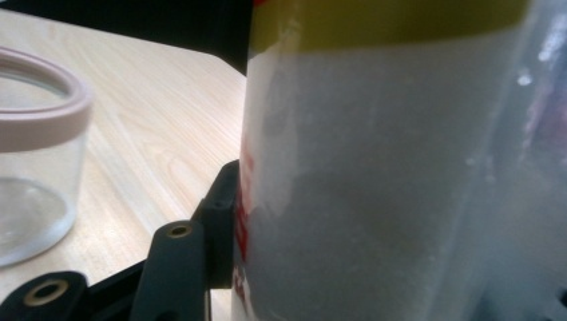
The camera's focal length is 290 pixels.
In this image, the depth of the point at x=206, y=127 is roughly 0.383 m.
The camera sees the point at x=34, y=130 at a depth of 0.122 m.
The distance from the camera to the point at x=66, y=78 is 0.156 m.
The depth of the point at x=42, y=133 is 0.126 m.
